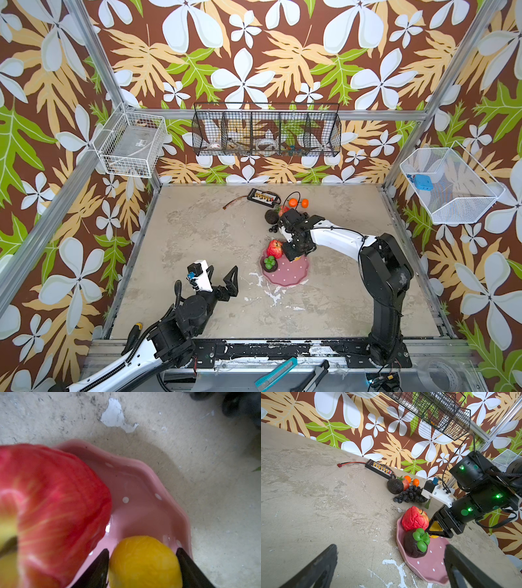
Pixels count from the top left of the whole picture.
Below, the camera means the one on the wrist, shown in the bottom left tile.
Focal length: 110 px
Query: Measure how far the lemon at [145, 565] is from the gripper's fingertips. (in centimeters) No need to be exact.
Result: 3 centimeters
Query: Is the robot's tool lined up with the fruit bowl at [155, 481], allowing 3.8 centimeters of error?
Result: No
